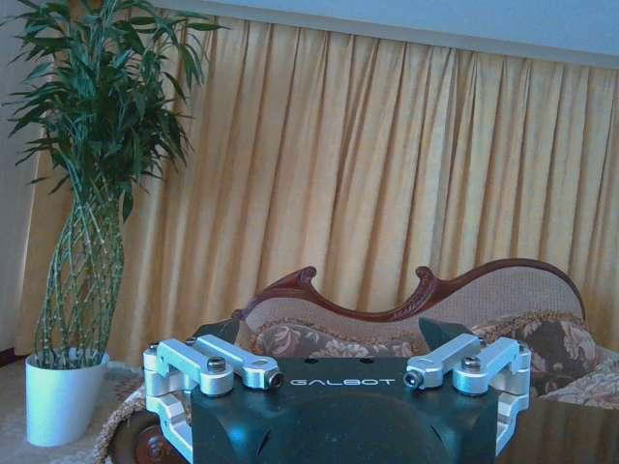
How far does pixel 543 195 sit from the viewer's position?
2426mm

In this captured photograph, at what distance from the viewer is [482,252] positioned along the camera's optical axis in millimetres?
2437

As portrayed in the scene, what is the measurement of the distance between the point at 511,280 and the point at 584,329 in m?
0.351

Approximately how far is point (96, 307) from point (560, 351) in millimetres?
2076

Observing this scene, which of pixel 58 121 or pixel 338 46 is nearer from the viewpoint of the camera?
pixel 58 121

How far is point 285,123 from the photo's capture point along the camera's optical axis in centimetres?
242.4

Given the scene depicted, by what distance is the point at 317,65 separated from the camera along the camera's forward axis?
242.3 centimetres

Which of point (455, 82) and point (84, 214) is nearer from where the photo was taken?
point (84, 214)

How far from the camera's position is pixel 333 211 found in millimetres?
2393

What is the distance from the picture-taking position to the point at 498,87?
243.0 cm

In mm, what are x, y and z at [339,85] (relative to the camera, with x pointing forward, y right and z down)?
(2411, 185, -958)

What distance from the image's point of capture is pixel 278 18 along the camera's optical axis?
7.768ft

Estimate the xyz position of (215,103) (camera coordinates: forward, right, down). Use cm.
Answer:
(241.7, -60.7, -84.4)

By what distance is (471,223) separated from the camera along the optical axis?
241.7 centimetres

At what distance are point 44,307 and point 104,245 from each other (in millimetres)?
375

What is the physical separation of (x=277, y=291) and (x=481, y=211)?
1.439 metres

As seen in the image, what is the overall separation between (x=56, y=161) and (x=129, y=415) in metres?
1.355

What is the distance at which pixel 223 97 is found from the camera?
2418 mm

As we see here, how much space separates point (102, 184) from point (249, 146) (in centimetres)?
94.8

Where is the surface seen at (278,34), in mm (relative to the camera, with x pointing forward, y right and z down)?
(2420, -208, -1292)

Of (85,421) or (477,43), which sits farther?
(477,43)
